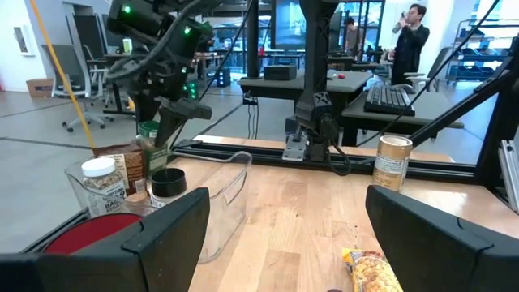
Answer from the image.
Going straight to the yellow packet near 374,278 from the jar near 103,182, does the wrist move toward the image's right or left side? Right
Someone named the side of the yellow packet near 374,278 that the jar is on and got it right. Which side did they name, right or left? Left
